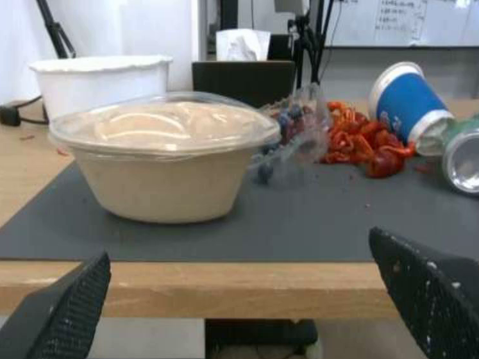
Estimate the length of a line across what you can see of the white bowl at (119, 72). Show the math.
True size ≈ 19.9 cm
Edges: (41, 91), (171, 60)
Size in the image = √((171 − 41)² + (91 − 60)²) = 134 px
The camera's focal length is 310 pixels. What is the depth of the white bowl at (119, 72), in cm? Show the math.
Distance from the camera = focal length × true size / size in the image = 310 × 19.9 / 134 = 46.0 cm
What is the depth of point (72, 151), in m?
0.25
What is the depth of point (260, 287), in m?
0.22
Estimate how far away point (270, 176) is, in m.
0.36
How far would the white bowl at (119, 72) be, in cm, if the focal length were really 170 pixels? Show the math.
Distance from the camera = focal length × true size / size in the image = 170 × 19.9 / 134 = 25.2 cm
